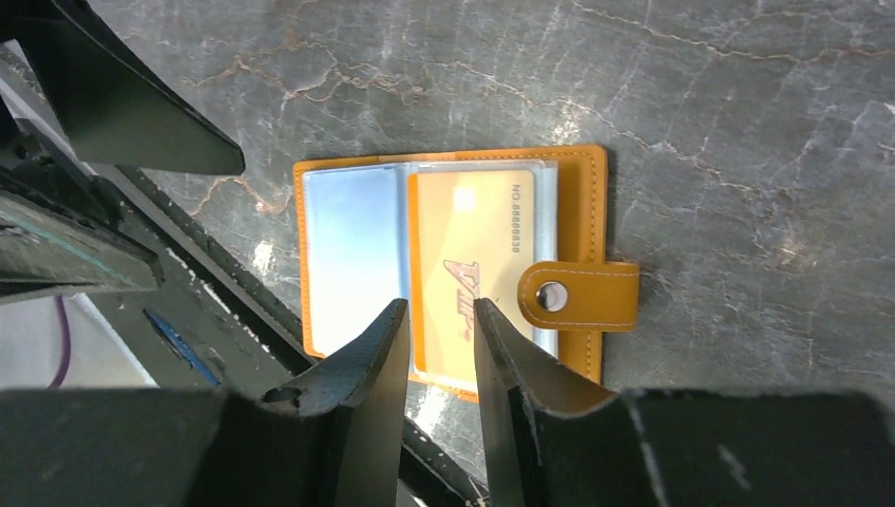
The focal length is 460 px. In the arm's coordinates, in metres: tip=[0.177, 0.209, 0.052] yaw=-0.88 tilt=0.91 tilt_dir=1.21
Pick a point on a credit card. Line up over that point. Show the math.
Credit card: pixel (475, 264)
Where the gripper would land: (486, 290)
Offset right in the picture ≈ -0.005 m
Offset up in the picture ≈ 0.009 m
Picture right, in the arm's axes = (cos(yaw), sin(yaw)) = (cos(-0.88), sin(-0.88)) = (0.637, -0.771)
Picture up, in the arm's axes = (-sin(yaw), cos(yaw)) = (0.771, 0.637)
Move = offset right × picture right + offset up × picture up = -0.005 × (0.637, -0.771) + 0.009 × (0.771, 0.637) = (0.004, 0.010) m
Goal = tip + move = (0.177, 0.209) + (0.004, 0.010) = (0.181, 0.219) m
Length of the move = √(0.004² + 0.010²) = 0.011 m
Lined up already (within 0.02 m)? 0.011 < 0.02, so yes
